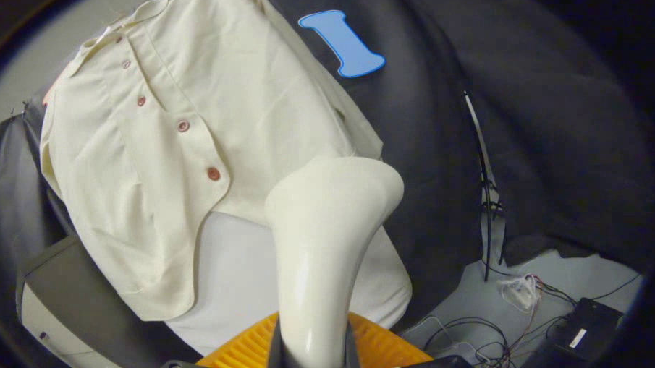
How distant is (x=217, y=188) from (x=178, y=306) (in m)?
0.179

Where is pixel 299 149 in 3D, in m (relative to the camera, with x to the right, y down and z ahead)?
(-0.026, -0.038, 0.221)

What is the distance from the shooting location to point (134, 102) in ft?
0.641

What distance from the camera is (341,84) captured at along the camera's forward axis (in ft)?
1.976

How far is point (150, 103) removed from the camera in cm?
20.0

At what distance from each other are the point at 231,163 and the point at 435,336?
3.560 ft

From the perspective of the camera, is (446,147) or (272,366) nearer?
(272,366)

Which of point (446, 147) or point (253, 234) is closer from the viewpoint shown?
point (253, 234)

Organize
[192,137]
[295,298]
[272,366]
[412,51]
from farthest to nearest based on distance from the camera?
[412,51] → [192,137] → [295,298] → [272,366]

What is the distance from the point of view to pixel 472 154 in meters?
0.685

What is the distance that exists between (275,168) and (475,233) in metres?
0.894

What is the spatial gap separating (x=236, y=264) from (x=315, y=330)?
159mm

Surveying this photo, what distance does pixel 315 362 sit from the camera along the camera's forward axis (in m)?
0.080

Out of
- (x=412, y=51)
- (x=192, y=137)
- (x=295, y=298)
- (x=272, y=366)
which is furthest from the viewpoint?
(x=412, y=51)

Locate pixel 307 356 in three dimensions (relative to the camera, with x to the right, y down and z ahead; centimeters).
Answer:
(-0.9, 9.1, 8.1)

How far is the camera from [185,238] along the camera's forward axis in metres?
0.209

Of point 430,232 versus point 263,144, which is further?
point 430,232

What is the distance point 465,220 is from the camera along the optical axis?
2.446ft

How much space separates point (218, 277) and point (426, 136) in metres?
0.619

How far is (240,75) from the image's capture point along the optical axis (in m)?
0.223

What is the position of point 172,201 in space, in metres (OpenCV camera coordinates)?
(-0.158, 0.015, 0.206)

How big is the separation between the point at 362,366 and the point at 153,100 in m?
0.319

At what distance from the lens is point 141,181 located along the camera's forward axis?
20.1 cm
